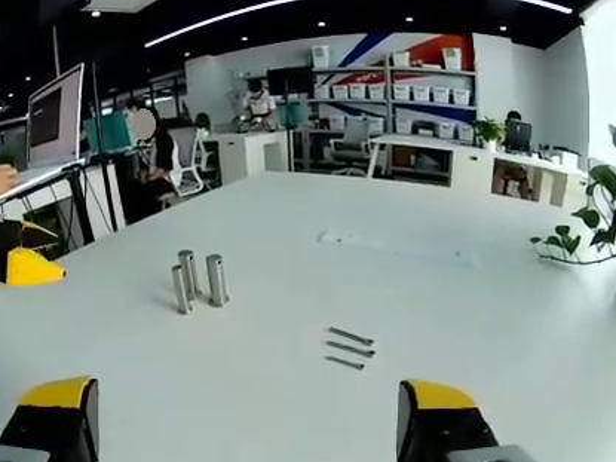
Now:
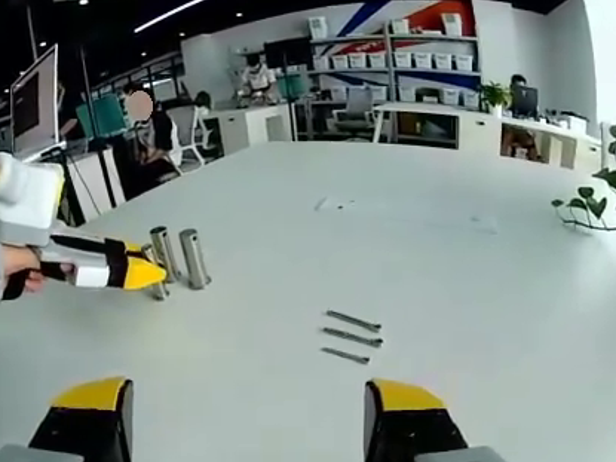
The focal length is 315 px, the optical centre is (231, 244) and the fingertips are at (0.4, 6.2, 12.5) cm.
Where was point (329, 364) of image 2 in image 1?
[331, 369]
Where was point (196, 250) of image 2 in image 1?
[220, 273]
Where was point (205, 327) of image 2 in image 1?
[227, 338]
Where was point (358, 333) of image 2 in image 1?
[354, 346]
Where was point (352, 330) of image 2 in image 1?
[349, 343]
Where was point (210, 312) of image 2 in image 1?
[228, 327]
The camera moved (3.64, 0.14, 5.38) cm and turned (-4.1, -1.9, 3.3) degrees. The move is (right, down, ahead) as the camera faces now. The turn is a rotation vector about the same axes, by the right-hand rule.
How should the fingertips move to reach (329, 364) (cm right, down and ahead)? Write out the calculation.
Match in image 1: (331, 369)
Lens distortion: too large to triangulate
Estimated depth: about 22.1 cm
Right of the camera: about 7.5 cm
Down from the camera: about 9.2 cm
Offset = (right, down, depth) - fingertips = (7.5, 9.2, 22.1) - (0.4, 6.2, 12.5) = (7.1, 3.0, 9.6) cm
Between the fingers? no
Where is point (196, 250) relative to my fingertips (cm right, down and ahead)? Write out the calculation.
Match in image 1: (220, 273)
Lens distortion: small
Without the rotation = (220, 273) rotated by (4.1, 1.9, -3.3) degrees = (232, 251)
Parallax in x = 232 - 196 = 36 px
Pixels from centre = 232 - 231 = 1 px
Depth = (focal length * move right - pixels from centre * move ahead) / parallax = (315 * 3.64 - 1 * 5.38) / 36 = (1146.6 - 5.38) / 36 = 1141.22 / 36 = 31.7 cm
Right of the camera = (x - centre x) * depth / focal length = (196 - 231) * 31.7 / 315 = -3.5 cm
Down from the camera = (y - centre y) * depth / focal length = (250 - 244) * 31.7 / 315 = 0.6 cm
Offset = (right, down, depth) - fingertips = (-3.5, 0.6, 31.7) - (0.4, 6.2, 12.5) = (-3.9, -5.6, 19.2) cm
Between the fingers? no
